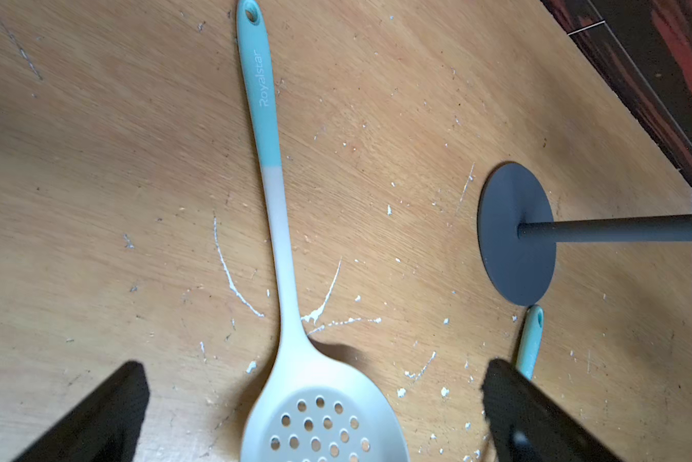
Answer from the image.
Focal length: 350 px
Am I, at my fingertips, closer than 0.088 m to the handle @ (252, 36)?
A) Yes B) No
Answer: B
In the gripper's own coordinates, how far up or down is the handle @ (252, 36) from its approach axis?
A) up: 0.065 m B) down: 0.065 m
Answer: A
